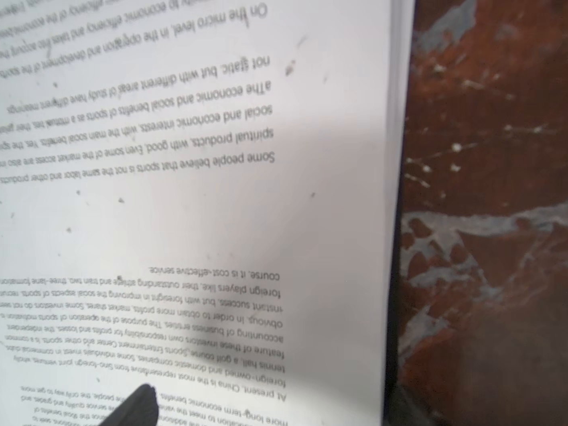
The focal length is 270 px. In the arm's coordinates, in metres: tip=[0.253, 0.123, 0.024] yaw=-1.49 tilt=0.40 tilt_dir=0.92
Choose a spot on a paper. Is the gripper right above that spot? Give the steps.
Paper: at (147, 157)
Spot straight below the gripper: (274, 378)
Offset right in the picture ~ -0.047 m
Offset up in the picture ~ 0.077 m
Picture right, in the arm's axes = (cos(yaw), sin(yaw)) = (cos(-1.49), sin(-1.49)) = (0.081, -0.997)
Picture up, in the arm's axes = (-sin(yaw), cos(yaw)) = (0.997, 0.081)
Move = offset right * picture right + offset up * picture up = -0.047 * (0.081, -0.997) + 0.077 * (0.997, 0.081) = (0.073, 0.053) m
New position = tip + move = (0.253, 0.123) + (0.073, 0.053) = (0.326, 0.176) m
Distance to move = sqrt(0.073**2 + 0.053**2) = 0.090 m
Lined up (within 0.02 m)? 0.090 >= 0.02, so no
